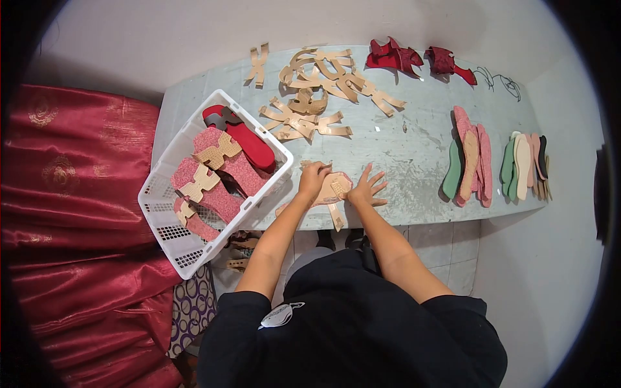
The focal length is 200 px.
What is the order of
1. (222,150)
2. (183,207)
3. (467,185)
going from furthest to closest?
1. (183,207)
2. (467,185)
3. (222,150)

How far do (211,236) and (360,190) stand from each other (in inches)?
19.68

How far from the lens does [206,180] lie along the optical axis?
43.2 cm

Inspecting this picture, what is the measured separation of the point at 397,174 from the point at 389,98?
0.262 meters

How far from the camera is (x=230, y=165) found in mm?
478

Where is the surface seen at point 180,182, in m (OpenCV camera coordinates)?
(-0.290, -0.028, 0.400)

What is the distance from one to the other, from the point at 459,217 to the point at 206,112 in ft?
2.807

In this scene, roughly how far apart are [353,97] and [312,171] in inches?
11.93

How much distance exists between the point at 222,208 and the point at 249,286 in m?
0.271

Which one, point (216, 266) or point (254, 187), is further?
point (216, 266)

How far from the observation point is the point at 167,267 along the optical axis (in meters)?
0.804

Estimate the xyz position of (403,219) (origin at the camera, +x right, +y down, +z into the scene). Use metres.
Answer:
(0.301, 0.076, 0.558)

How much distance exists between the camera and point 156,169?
0.510 m

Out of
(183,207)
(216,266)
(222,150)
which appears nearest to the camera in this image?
(222,150)

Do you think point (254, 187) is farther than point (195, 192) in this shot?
Yes

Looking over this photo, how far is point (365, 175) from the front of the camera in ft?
1.804

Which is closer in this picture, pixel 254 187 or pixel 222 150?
pixel 222 150

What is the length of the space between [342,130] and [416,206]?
331 mm

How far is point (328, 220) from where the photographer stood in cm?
58.9

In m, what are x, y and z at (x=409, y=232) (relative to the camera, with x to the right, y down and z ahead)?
(0.720, 0.257, 1.229)

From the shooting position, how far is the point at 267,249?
0.362 metres

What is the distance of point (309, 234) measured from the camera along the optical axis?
1.290m

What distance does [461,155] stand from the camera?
51.6 cm
